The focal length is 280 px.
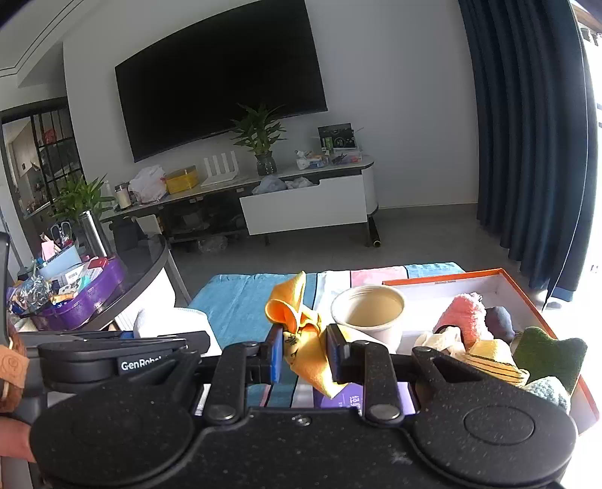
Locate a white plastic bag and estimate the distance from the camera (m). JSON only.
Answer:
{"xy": [148, 184], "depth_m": 1.486}

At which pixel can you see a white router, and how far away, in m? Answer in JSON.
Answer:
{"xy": [219, 178], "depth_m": 1.568}

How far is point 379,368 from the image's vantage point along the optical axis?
0.254 ft

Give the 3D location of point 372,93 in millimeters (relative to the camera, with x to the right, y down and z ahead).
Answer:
(383, -948, 1323)

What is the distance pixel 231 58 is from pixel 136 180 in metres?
0.915

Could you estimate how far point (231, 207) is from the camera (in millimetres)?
1478

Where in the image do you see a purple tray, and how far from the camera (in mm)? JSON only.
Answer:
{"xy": [90, 293], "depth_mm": 489}

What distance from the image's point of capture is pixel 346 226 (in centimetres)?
168.0

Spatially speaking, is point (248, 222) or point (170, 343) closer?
point (170, 343)

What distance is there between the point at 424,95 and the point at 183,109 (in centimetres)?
142.5

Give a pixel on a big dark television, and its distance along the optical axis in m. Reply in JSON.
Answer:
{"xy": [222, 75], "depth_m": 1.307}

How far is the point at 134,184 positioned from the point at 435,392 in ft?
5.856

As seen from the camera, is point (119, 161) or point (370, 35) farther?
point (119, 161)

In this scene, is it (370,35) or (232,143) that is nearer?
(370,35)

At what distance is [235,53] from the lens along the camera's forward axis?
123.1 cm

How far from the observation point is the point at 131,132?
1.537 metres

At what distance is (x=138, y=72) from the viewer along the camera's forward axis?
1.305 meters

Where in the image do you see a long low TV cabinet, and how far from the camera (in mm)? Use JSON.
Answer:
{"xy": [301, 203], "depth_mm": 1271}

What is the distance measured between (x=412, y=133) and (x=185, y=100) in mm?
1368

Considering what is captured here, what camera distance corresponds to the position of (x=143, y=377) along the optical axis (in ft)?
0.228

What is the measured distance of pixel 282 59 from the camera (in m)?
1.236

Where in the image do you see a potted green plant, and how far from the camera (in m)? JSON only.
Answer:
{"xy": [260, 139], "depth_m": 1.356}

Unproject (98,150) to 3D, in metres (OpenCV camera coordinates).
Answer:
(-1.645, -0.916, 1.679)
